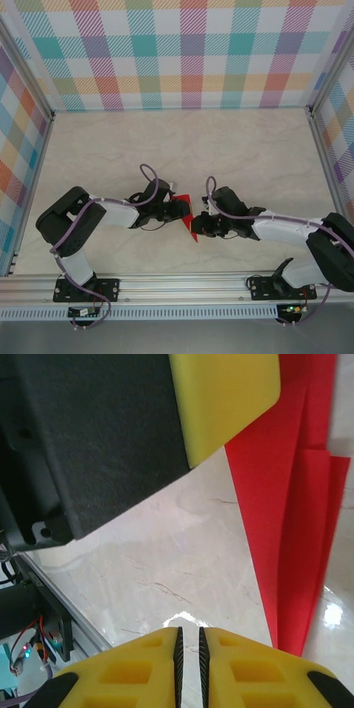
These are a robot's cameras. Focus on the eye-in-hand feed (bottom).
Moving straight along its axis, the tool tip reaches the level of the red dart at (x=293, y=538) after 3 centimetres.
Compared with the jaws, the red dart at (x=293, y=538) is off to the right.
